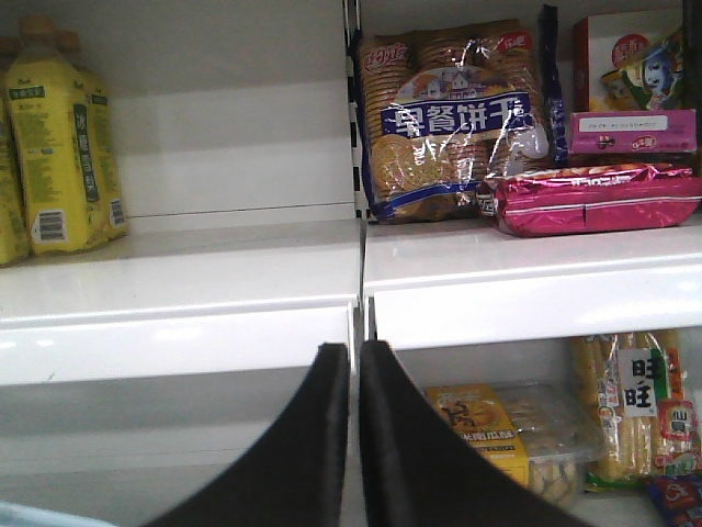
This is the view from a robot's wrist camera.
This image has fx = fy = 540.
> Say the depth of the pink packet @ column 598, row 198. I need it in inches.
13.8 inches.
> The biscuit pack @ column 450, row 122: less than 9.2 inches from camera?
No.
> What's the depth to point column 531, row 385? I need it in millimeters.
Roughly 636 millimeters.
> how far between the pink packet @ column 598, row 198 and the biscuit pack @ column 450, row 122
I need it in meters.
About 0.193 meters, straight-line.
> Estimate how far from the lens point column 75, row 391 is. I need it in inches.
Its depth is about 26.5 inches.
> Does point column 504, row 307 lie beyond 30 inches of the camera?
No.
